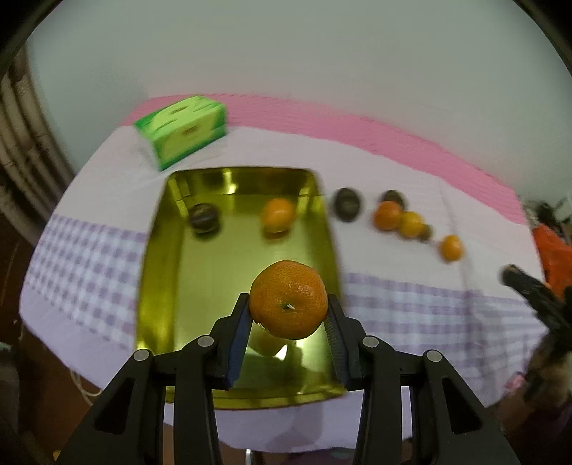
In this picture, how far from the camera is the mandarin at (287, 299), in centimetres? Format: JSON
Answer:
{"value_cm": 9.9}
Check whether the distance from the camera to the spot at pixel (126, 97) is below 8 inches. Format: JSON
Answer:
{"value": false}
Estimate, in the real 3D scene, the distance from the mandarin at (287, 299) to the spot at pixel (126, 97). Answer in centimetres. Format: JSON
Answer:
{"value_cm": 71.9}
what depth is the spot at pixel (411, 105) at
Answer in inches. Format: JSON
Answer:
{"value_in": 14.9}
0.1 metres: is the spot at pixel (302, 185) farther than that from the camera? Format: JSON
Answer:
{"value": true}
